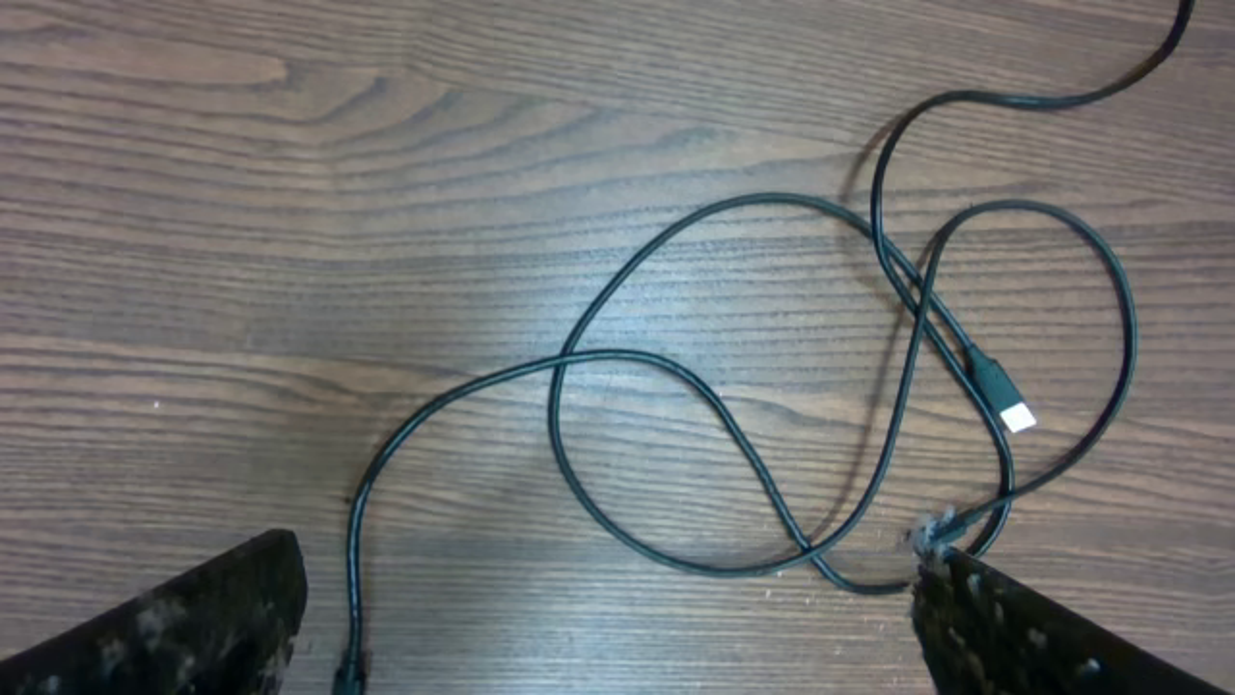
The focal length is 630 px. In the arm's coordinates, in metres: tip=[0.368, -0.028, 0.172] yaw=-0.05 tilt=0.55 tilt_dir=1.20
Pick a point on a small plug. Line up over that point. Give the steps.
Small plug: at (988, 375)
Spot straight below the gripper: (537, 450)
Offset right in the image ≈ 0.217 m
Offset up in the image ≈ 0.036 m
Image right, in the arm's axes = (cos(yaw), sin(yaw)) = (cos(-0.05), sin(-0.05)) = (0.999, -0.050)
Image up, in the arm's axes = (-sin(yaw), cos(yaw)) = (0.050, 0.999)
Move = offset right × image right + offset up × image up = 0.217 × (0.999, -0.050) + 0.036 × (0.050, 0.999) = (0.219, 0.025) m
Goal = tip + move = (0.368, -0.028) + (0.219, 0.025) = (0.587, -0.003) m
Distance to move = √(0.219² + 0.025²) = 0.220 m
Lined up before moving (within 0.02 m)? 0.220 ≥ 0.02, so no
